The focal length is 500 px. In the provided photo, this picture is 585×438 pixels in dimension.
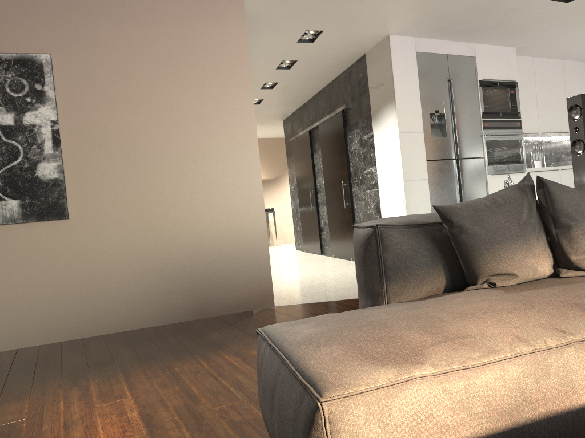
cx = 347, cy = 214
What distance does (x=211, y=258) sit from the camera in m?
3.90

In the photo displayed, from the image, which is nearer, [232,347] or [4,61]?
[232,347]

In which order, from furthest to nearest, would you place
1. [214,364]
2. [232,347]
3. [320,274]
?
[320,274] > [232,347] > [214,364]

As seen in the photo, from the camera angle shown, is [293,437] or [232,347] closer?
[293,437]

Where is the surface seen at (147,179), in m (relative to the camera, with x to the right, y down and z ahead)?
(-1.50, -0.25, 3.75)

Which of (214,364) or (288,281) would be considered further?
(288,281)

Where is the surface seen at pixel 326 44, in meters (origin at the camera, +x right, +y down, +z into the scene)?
(-0.23, -1.82, 5.39)

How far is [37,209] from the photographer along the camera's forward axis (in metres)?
3.47

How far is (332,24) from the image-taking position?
482 cm

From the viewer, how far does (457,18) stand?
498 centimetres

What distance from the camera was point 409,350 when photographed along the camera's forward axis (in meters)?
1.19

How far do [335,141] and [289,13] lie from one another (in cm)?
263

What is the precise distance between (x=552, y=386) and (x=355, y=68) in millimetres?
5451

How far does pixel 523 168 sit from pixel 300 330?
5.33 metres

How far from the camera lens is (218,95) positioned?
394 centimetres

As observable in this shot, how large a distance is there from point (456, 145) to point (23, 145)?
415 cm

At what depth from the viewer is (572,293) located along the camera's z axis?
1.52 metres

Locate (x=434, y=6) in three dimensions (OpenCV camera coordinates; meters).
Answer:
(0.80, -1.91, 4.61)

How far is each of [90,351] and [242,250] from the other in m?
1.27

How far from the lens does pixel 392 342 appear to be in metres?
1.25

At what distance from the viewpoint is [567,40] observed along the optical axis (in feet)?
20.0

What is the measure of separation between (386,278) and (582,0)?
4286 mm

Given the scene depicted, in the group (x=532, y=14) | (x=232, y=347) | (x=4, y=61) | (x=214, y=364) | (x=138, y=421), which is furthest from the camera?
(x=532, y=14)
